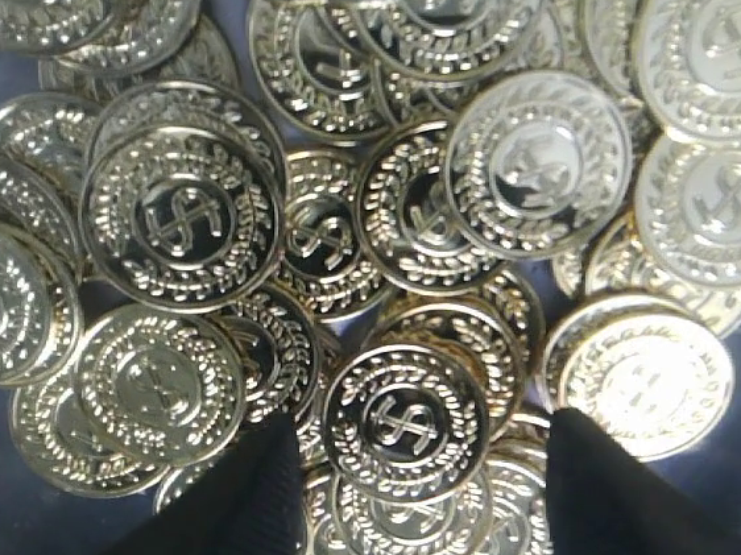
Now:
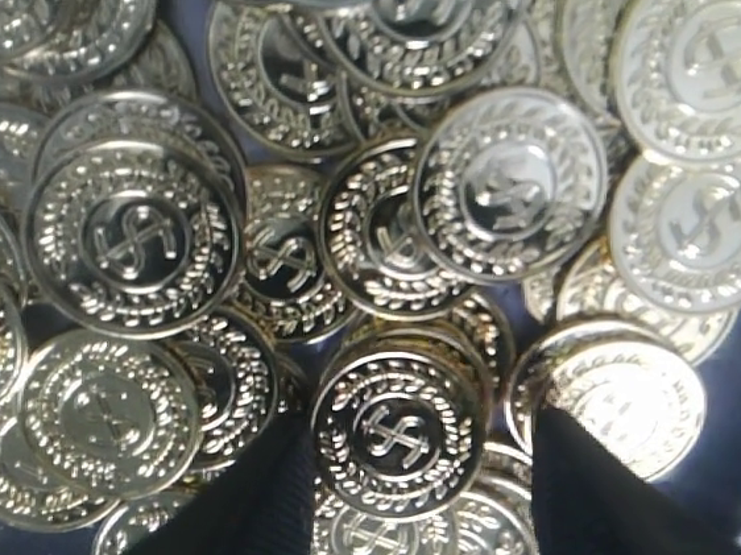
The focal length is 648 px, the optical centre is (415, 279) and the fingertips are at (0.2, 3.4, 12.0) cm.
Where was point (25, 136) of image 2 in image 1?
[80, 123]
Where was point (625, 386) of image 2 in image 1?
[654, 358]
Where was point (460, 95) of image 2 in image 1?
[488, 80]
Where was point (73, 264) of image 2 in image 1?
[126, 242]
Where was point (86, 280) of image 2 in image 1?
[138, 257]
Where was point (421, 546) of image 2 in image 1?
[457, 512]
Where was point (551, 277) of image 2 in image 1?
[579, 253]
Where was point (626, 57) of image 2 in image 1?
[647, 41]
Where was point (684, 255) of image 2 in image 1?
[709, 229]
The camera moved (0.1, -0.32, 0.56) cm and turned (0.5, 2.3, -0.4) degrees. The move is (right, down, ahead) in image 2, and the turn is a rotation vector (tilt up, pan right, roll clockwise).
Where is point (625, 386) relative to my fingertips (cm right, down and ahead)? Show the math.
In image 1: (654, 358)
Lens distortion: small
With the camera's turn undone = (654, 358) rotated by (-0.5, -2.3, 0.4) degrees = (625, 364)
Disparity in y = 364 - 386 = -22 px
Pixels from centre = 364 - 279 = 85 px
Depth = (focal length × move down - pixels from centre × move ahead) / disparity = (648 × (-0.32) - 85 × 0.56) / (-22) = (-207.36 - 47.6) / (-22) = -254.96 / (-22) = 11.6 cm
Right of the camera = (x - centre x) × depth / focal length = (625 - 415) × 11.6 / 648 = 3.8 cm
Down from the camera = (y - centre y) × depth / focal length = (386 - 279) × 11.6 / 648 = 1.9 cm
Offset = (right, down, depth) - fingertips = (3.8, 1.9, 11.6) - (0.2, 3.4, 12.0) = (3.6, -1.5, -0.4) cm
If I closed now, would that point be between the fingertips? maybe
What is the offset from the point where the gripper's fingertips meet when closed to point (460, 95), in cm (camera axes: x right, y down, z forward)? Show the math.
In image 1: (488, 80)
Lens distortion: small, but the parallax is too slight for a reliable depth
Depth by eye ≈ 10.7 cm
Right of the camera = (x - centre x) × depth / focal length = (460 - 415) × 10.7 / 648 = 0.7 cm
Down from the camera = (y - centre y) × depth / focal length = (95 - 279) × 10.7 / 648 = -3.0 cm
Offset = (right, down, depth) - fingertips = (0.7, -3.0, 10.7) - (0.2, 3.4, 12.0) = (0.5, -6.4, -1.3) cm
If I closed now, would that point be between the fingertips? no
